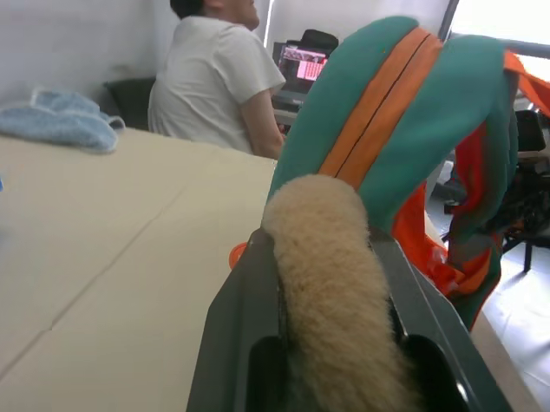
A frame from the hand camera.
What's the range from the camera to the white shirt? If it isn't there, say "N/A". 36.2 inches
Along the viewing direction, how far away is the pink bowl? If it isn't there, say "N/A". N/A
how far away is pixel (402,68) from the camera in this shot 4.3 inches
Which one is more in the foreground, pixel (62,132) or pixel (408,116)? Pixel (408,116)
